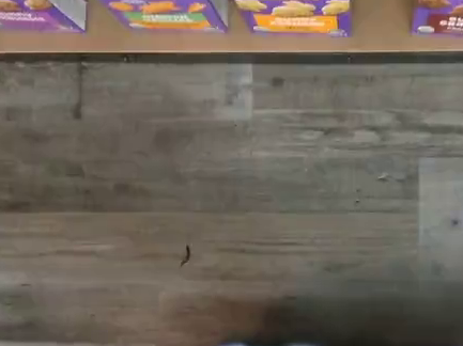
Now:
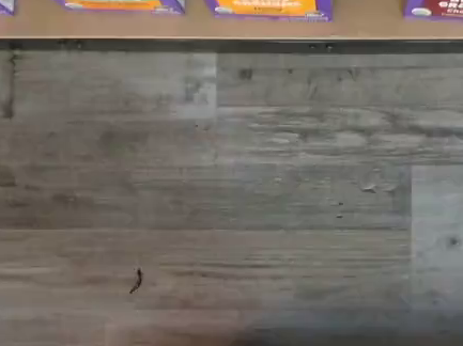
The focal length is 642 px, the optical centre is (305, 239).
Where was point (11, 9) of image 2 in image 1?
[83, 28]
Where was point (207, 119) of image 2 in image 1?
[245, 119]
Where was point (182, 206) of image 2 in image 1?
[223, 193]
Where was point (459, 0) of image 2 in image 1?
[456, 19]
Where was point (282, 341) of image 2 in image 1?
[308, 307]
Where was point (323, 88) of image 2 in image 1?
[343, 92]
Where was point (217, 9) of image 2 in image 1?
[255, 27]
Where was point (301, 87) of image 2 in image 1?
[324, 91]
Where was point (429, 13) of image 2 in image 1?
[432, 30]
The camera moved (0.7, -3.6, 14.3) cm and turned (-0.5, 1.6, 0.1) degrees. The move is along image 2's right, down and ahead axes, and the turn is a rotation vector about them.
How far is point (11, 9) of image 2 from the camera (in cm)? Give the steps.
In image 1: (83, 28)
Lens distortion: small
Without the rotation = (83, 28) rotated by (0.5, -1.6, -0.1) degrees = (62, 20)
Disparity in x = 62 - 11 = 51 px
Pixels from centre = 62 - 305 = -243 px
Depth = (focal length * move right - pixels from centre * move ahead) / disparity = (642 * 0.7 - (-243) * 14.3) / 51 = (449.4 - (-3474.9)) / 51 = 3924.3 / 51 = 76.9 cm
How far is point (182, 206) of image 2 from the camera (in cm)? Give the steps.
In image 1: (223, 193)
Lens distortion: small
Without the rotation = (223, 193) rotated by (0.5, -1.6, -0.1) degrees = (205, 187)
Disparity in x = 205 - 182 = 23 px
Pixels from centre = 205 - 305 = -100 px
Depth = (focal length * move right - pixels from centre * move ahead) / disparity = (642 * 0.7 - (-100) * 14.3) / 23 = (449.4 - (-1430)) / 23 = 1879.4 / 23 = 81.7 cm
